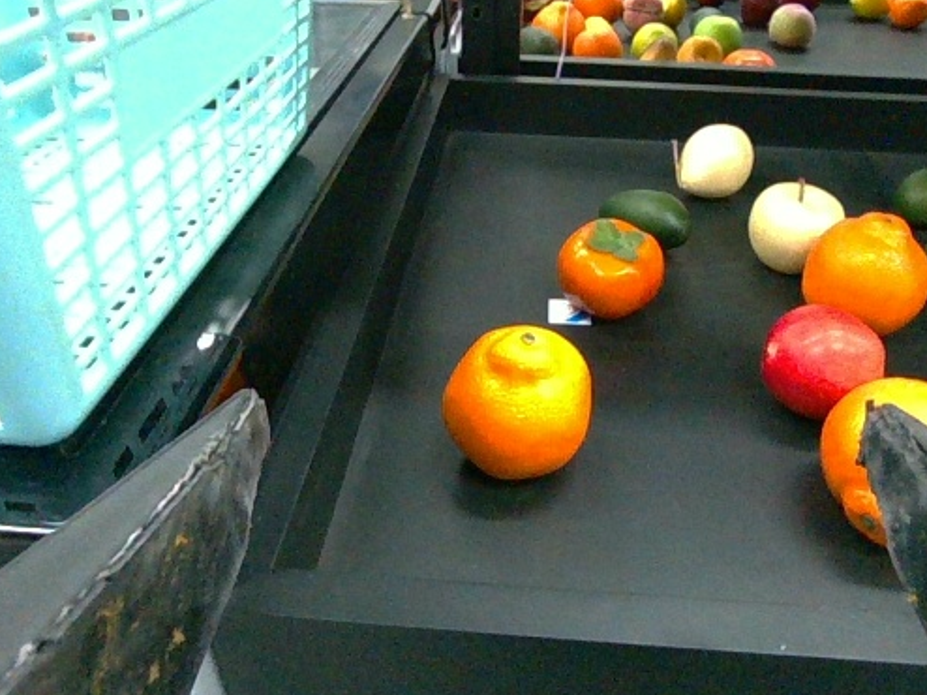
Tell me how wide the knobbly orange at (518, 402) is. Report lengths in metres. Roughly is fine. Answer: 0.10 m
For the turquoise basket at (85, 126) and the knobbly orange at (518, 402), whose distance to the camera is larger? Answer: the knobbly orange
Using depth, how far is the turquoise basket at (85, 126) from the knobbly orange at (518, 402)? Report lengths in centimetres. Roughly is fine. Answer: 29 cm
